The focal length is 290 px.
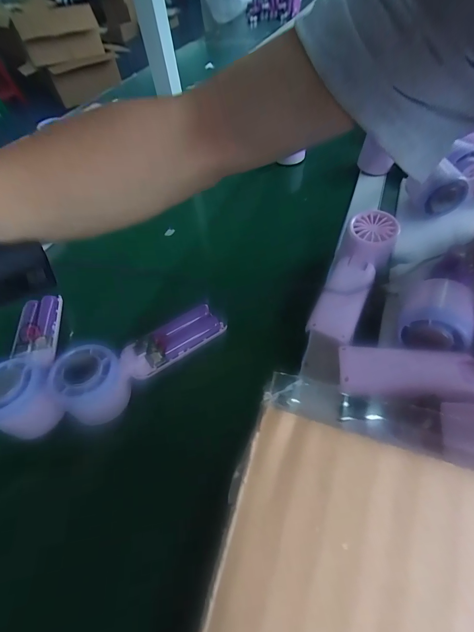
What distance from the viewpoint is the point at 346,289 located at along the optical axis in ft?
0.964

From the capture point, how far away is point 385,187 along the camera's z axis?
46.6cm

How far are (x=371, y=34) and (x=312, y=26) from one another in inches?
1.36

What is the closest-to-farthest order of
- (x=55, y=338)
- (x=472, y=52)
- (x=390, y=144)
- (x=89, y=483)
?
(x=472, y=52) < (x=390, y=144) < (x=55, y=338) < (x=89, y=483)

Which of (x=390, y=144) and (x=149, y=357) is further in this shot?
(x=149, y=357)

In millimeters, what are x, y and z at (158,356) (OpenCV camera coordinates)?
(-76, 39, 280)

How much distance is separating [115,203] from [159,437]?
291 millimetres

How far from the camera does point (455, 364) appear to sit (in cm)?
23.5

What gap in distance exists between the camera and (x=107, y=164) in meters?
0.199

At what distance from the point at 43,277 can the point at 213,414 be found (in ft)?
0.911

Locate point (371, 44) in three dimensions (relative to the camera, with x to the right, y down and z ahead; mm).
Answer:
(75, -152, 162)

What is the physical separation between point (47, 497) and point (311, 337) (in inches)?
13.61

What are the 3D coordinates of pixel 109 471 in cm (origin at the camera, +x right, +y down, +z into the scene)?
(-15.5, 19.0, 35.1)

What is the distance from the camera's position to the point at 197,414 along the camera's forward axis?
1.290 ft

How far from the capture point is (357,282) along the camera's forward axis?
0.988ft

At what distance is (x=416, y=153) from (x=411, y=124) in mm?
24

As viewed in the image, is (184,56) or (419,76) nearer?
(419,76)

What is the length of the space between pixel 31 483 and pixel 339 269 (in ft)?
1.378

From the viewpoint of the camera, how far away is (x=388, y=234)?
31.2cm

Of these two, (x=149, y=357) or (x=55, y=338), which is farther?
(x=55, y=338)

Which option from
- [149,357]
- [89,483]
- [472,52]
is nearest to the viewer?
[472,52]

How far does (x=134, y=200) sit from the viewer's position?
0.219m

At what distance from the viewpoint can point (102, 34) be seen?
1835 millimetres
